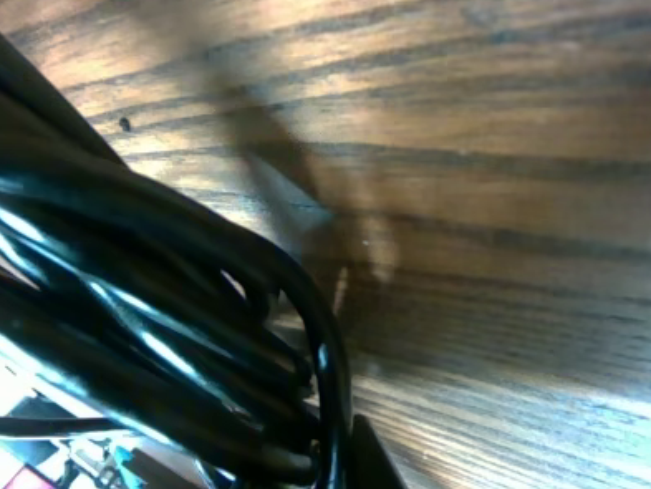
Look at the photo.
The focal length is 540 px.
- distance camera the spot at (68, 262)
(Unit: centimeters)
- 6.5 cm
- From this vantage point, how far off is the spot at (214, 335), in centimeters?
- 7.2 cm
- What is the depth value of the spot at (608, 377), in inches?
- 2.5 in
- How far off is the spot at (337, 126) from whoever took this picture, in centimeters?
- 6.1 cm
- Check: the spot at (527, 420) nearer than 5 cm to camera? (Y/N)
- N
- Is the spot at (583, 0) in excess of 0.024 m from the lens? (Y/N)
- Y
